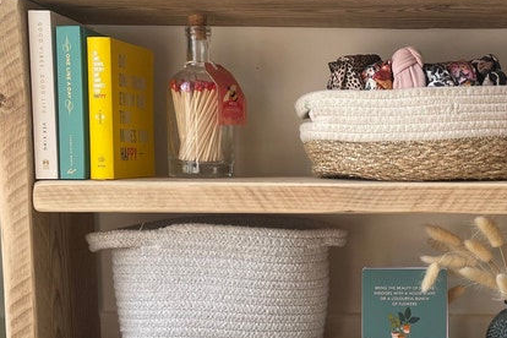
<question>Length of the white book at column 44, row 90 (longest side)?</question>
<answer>0.2 meters</answer>
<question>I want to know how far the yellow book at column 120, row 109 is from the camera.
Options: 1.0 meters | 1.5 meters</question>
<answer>1.5 meters</answer>
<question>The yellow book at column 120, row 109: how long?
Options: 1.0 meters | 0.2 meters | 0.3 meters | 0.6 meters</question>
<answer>0.2 meters</answer>
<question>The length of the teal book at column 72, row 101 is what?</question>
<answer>0.2 meters</answer>
